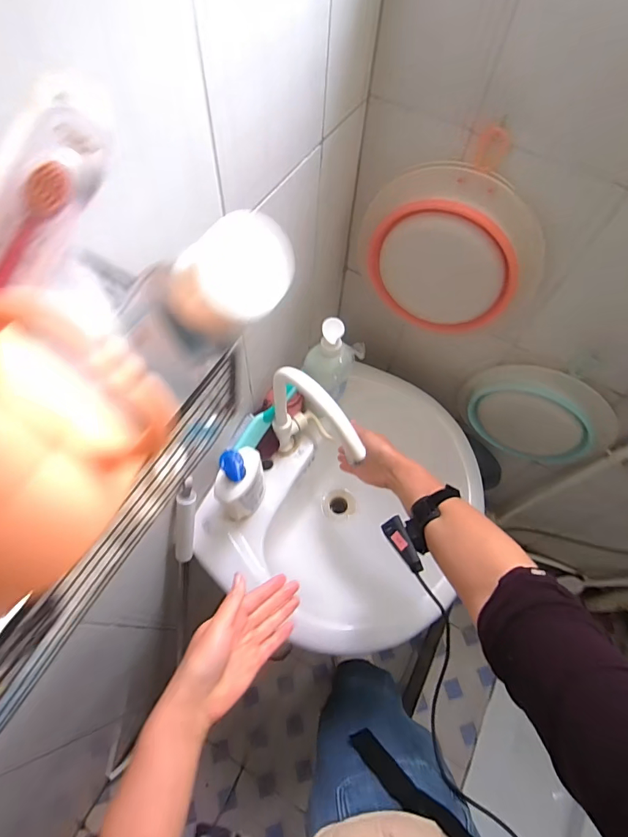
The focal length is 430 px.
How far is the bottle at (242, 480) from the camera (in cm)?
66.7
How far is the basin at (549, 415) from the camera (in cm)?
87.1
